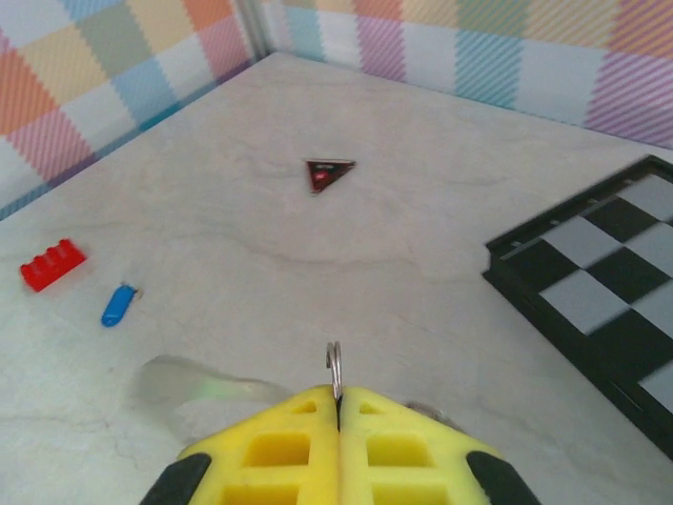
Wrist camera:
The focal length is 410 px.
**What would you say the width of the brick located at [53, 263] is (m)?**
0.036 metres

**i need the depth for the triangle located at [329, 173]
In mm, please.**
493 millimetres

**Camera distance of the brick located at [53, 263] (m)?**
0.475 metres

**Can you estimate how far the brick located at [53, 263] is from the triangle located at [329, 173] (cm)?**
33.9 centimetres

